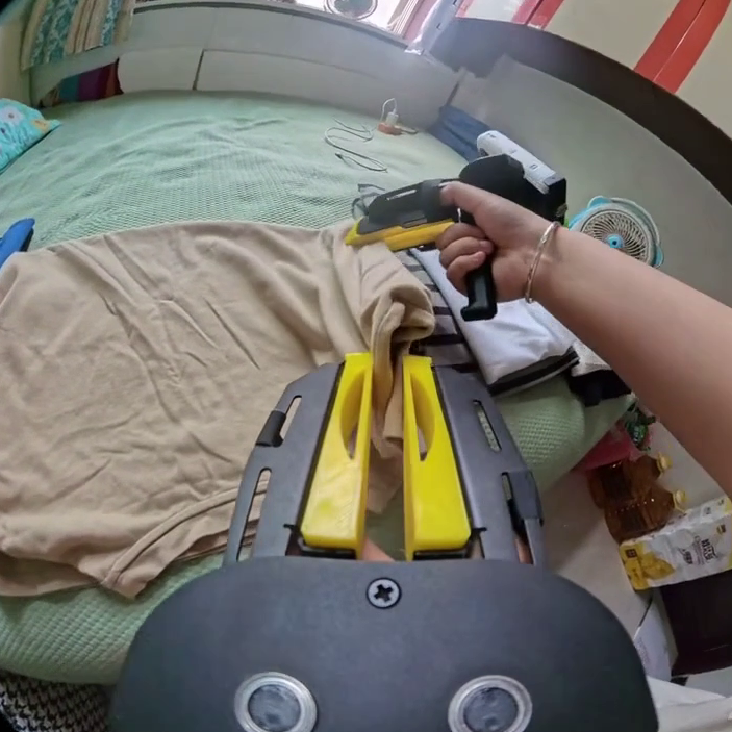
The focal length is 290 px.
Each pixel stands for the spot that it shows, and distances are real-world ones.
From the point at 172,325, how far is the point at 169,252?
0.16 metres

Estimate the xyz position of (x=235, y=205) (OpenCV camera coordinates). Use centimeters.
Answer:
(-27.2, -32.7, 51.9)

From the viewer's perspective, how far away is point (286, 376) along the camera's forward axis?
36.6 cm

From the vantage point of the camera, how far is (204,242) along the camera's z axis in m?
0.43

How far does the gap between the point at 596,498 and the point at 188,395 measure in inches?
77.66

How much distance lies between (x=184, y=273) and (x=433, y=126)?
2.23m

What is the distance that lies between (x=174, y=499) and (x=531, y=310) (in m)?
0.64

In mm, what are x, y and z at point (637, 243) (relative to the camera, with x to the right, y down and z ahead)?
(1076, -507, 786)

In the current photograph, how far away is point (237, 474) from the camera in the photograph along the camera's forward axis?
28.2 cm

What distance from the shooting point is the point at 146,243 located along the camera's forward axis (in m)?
0.39

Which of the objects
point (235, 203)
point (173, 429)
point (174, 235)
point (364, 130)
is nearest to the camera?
point (173, 429)

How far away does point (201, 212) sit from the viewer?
1.554 ft

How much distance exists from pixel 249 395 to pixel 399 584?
0.32 meters

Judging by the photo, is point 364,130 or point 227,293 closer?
point 227,293

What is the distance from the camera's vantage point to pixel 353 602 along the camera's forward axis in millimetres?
45

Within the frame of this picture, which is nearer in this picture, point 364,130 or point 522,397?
point 522,397

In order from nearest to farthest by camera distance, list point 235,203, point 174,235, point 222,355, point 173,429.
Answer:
1. point 173,429
2. point 222,355
3. point 174,235
4. point 235,203

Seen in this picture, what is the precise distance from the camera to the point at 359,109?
59.47 inches

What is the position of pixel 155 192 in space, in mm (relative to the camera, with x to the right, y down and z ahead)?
(-453, -366, 466)

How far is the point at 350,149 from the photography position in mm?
955

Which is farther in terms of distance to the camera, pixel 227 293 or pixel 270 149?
pixel 270 149

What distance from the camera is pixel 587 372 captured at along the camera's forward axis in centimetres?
51.8

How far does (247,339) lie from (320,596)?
0.37m
